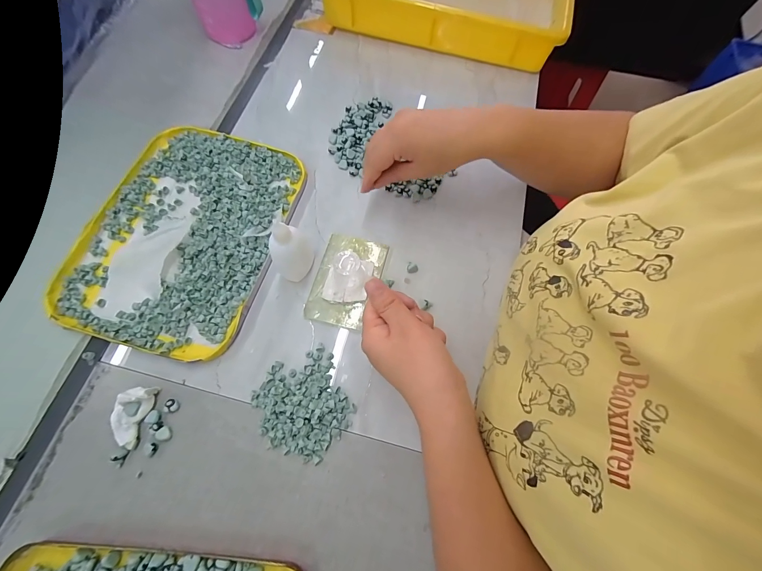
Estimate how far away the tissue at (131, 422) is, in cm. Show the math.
Opposite edges: (152, 387), (124, 449)
Physical size ≈ 6.2 cm
Size in the image = √((152 − 124)² + (449 − 387)²) = 68 px
Focal length ≈ 320 px
Depth = focal length × physical size / size in the image = 320 × 6.2 / 68 = 29.2 cm
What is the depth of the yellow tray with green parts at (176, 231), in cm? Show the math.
Opposite edges: (225, 133), (126, 346)
Physical size ≈ 27.2 cm
Size in the image = √((225 − 126)² + (346 − 133)²) = 235 px
Depth = focal length × physical size / size in the image = 320 × 27.2 / 235 = 37.0 cm
